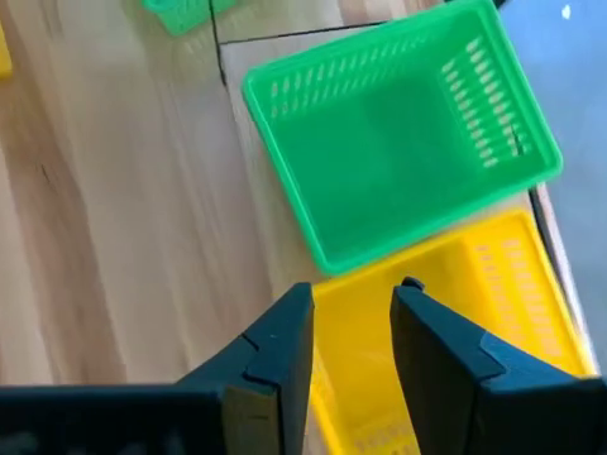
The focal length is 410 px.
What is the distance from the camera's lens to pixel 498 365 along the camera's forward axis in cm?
6.2

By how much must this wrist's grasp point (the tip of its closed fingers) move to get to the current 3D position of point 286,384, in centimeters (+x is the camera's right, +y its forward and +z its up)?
(-1.6, -4.8, -0.4)

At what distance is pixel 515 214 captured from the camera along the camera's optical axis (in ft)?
0.768

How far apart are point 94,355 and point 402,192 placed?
0.247 m

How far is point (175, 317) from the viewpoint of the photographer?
29.7 centimetres

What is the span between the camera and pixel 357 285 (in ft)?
0.939

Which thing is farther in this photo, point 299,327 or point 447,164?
point 447,164

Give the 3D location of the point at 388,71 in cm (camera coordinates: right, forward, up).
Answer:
(6.1, 29.1, 11.2)

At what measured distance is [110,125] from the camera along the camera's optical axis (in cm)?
30.3

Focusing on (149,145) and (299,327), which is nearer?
(299,327)

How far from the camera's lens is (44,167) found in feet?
0.962

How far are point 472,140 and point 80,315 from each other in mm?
306

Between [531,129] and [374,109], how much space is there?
109mm

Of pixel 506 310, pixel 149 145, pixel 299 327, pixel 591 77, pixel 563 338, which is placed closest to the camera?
pixel 299 327

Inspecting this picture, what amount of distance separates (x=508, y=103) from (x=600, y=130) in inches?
35.15

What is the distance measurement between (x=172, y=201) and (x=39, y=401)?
0.282m

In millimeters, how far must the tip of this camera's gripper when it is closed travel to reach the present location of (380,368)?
196

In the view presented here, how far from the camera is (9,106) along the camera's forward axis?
293mm

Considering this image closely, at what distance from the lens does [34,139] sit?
0.294 meters

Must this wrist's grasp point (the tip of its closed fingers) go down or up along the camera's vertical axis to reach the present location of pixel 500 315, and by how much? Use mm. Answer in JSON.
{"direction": "down", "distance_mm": 41}

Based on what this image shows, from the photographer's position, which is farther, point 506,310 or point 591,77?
point 591,77

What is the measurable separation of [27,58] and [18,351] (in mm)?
207

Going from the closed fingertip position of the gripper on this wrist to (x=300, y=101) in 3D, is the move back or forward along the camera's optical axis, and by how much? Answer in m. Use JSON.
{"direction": "forward", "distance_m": 0.173}

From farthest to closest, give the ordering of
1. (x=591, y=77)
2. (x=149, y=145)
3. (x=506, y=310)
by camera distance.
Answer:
(x=591, y=77) > (x=149, y=145) > (x=506, y=310)

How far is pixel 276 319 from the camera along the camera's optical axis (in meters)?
0.081

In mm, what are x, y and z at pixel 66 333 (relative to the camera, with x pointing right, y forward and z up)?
(-163, 285, -73)

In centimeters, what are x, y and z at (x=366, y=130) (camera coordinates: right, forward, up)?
(4.7, 30.3, 7.2)
